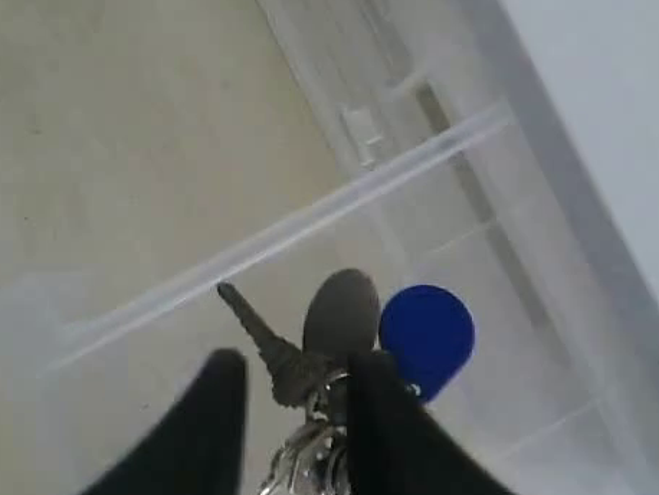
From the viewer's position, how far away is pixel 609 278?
0.569ft

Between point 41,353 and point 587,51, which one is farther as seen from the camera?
point 41,353

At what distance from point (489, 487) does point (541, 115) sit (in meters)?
0.109

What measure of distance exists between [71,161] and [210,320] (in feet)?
0.358

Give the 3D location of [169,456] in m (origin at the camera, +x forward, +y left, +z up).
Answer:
(0.083, 0.018, -0.024)

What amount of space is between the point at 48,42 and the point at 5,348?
15.8 cm

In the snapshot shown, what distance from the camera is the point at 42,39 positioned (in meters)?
0.364

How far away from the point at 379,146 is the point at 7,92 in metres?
0.198

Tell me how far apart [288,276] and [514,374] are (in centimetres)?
13.7

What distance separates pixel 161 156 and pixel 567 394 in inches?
10.27

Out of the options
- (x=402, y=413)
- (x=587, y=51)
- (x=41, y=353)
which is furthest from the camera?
(x=41, y=353)

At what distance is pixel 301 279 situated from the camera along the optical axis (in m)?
0.383

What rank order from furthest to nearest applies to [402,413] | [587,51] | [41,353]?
[41,353], [587,51], [402,413]

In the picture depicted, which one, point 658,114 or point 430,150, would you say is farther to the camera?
point 430,150

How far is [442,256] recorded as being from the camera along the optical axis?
39.9 centimetres

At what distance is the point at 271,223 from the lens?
1.254ft

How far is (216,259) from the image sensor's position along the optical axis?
0.375 metres

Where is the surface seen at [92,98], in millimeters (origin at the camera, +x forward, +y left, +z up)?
(368, 125, 78)

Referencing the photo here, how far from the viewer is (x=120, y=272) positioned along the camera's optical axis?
1.192ft

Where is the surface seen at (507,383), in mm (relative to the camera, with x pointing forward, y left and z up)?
(400, -98, -75)

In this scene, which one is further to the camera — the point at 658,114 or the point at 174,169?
the point at 174,169

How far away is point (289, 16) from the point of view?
39.2 centimetres

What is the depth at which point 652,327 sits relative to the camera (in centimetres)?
16.8
